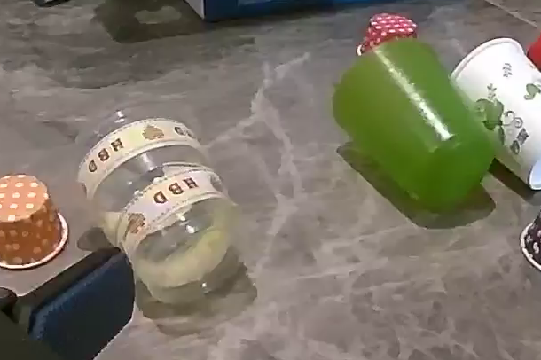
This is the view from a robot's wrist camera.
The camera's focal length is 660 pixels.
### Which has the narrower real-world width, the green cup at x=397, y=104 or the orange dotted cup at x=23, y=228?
orange dotted cup

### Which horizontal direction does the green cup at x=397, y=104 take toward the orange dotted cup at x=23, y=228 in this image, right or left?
left

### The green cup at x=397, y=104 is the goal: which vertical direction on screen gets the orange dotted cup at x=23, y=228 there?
up

